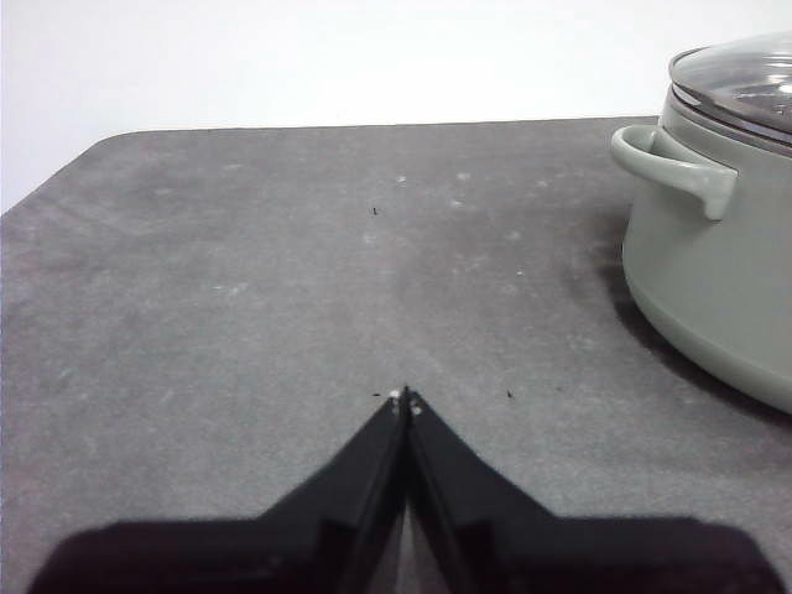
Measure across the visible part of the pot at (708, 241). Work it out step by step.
Real size ≈ 18.4 cm
Edge pixels: (701, 50), (701, 365)
Apparent size = 365 - 50 = 315 px
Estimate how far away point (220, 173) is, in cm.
59.6
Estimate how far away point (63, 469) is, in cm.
26.6
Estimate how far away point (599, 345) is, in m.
0.341
